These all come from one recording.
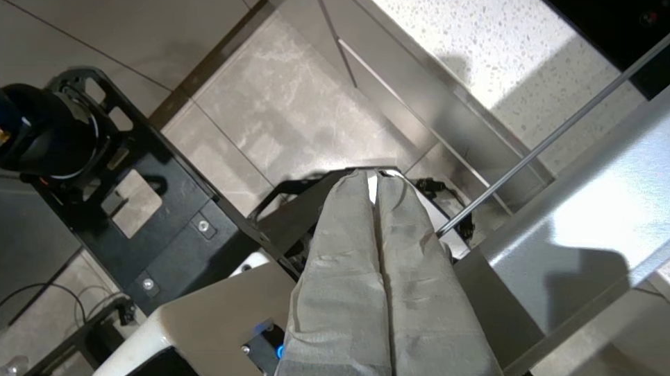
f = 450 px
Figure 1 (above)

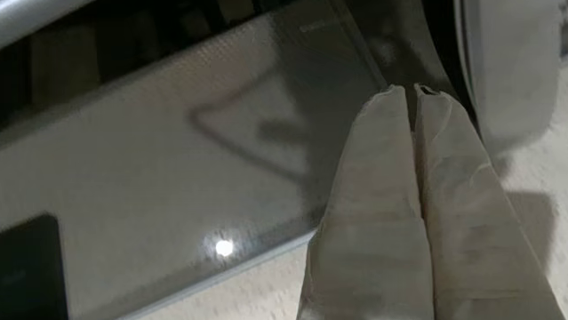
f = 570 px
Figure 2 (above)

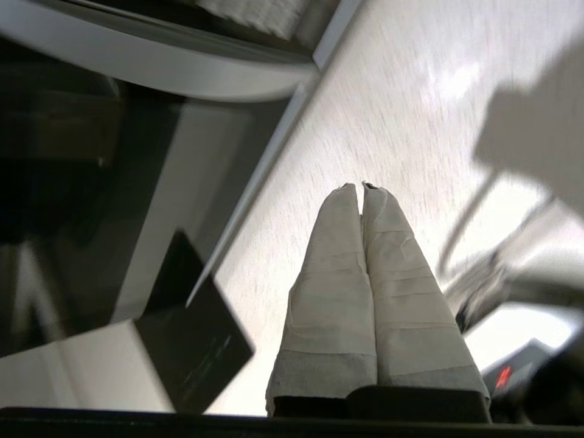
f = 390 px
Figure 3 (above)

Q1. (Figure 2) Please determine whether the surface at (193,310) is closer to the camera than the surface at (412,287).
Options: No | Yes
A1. No

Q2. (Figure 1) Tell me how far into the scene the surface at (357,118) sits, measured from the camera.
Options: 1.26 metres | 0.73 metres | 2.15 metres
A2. 1.26 metres

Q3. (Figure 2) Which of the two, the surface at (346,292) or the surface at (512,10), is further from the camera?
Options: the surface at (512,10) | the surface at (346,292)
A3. the surface at (512,10)

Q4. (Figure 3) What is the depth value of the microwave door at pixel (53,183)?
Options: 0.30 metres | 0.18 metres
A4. 0.30 metres

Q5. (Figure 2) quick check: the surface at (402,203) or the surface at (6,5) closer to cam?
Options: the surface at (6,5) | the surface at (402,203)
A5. the surface at (402,203)

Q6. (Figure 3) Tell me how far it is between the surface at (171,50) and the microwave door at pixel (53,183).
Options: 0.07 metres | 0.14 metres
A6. 0.14 metres

